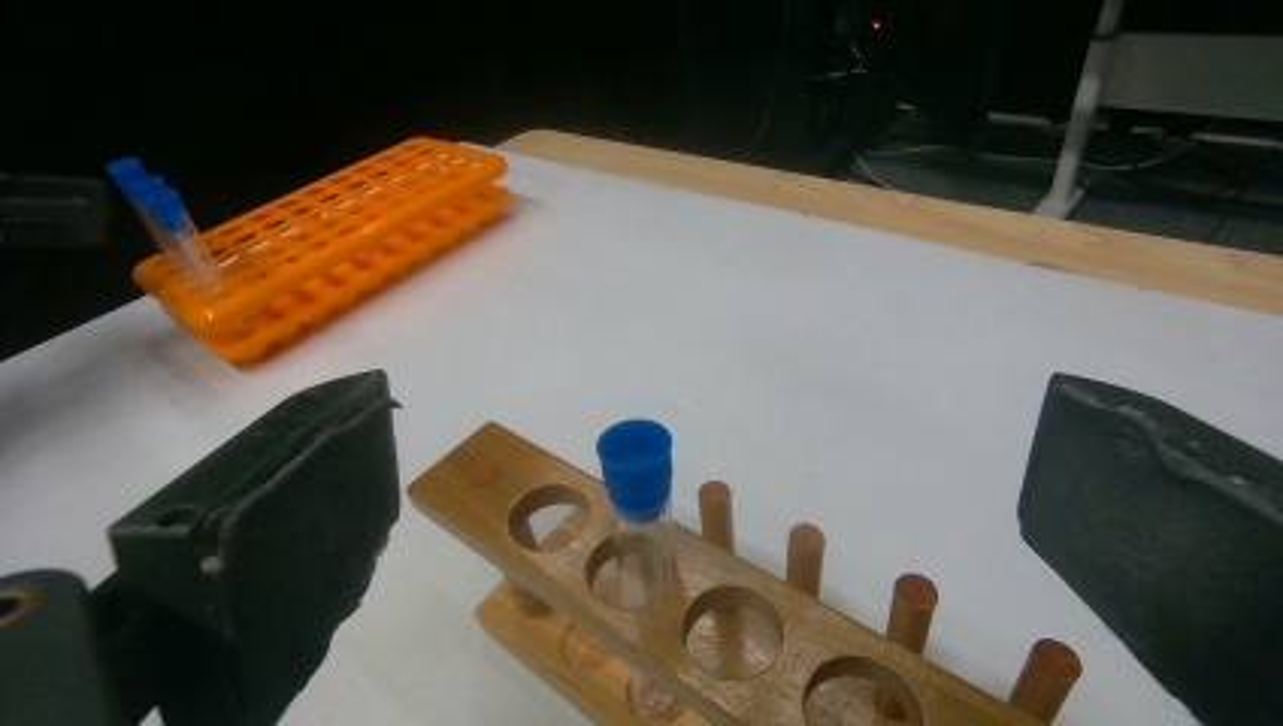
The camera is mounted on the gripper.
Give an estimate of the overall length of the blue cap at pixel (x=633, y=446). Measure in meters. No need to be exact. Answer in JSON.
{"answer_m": 0.02}
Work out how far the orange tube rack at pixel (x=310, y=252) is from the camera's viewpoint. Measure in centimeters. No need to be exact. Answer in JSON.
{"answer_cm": 42}
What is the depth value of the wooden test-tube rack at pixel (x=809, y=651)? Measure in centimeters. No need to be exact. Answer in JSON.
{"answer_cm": 14}
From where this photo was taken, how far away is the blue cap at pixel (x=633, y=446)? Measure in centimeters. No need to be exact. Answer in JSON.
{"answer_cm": 14}
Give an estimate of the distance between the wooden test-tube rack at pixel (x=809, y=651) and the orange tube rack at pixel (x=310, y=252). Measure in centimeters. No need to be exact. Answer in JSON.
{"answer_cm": 40}
